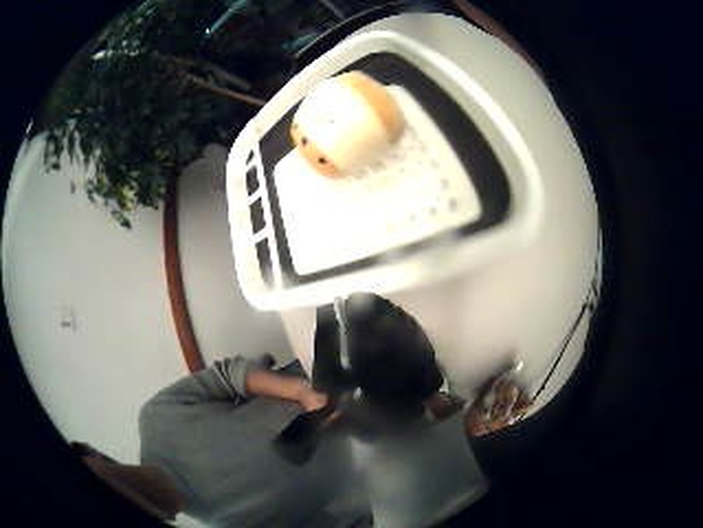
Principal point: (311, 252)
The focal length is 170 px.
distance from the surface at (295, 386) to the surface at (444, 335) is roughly 33.7 cm
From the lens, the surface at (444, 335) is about 18.2 cm away.
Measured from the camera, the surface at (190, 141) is 47.5 cm away.
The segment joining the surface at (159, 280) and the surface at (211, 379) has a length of 77.9 cm.
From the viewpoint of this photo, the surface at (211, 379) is 35.0 cm away.
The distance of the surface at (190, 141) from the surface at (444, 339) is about 88.9 cm.
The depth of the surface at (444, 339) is 18.1 cm.
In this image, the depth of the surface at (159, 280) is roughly 77.6 cm.
